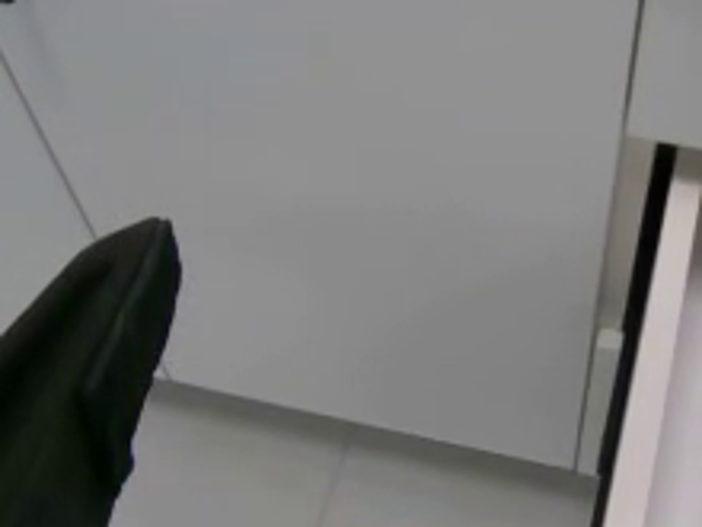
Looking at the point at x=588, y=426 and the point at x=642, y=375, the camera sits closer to the point at x=642, y=375.
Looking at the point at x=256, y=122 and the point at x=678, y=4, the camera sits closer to the point at x=678, y=4.
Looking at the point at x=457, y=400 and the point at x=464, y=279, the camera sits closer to the point at x=464, y=279.
